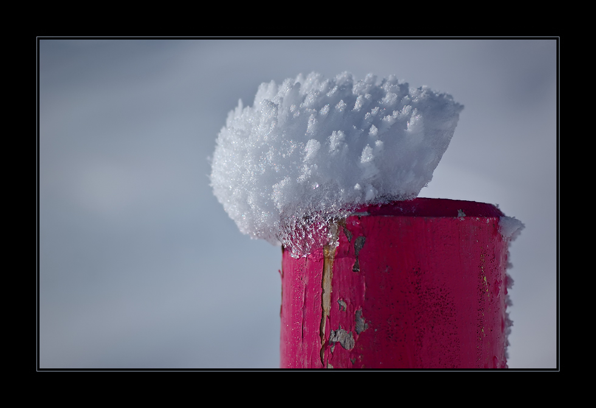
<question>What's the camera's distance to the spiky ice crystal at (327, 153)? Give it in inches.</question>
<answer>6.5 inches</answer>
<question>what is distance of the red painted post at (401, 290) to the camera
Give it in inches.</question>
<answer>6.3 inches</answer>
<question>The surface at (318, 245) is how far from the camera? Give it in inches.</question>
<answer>6.7 inches</answer>
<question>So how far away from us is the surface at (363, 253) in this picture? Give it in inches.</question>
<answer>6.3 inches</answer>
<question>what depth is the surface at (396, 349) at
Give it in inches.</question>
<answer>6.3 inches</answer>
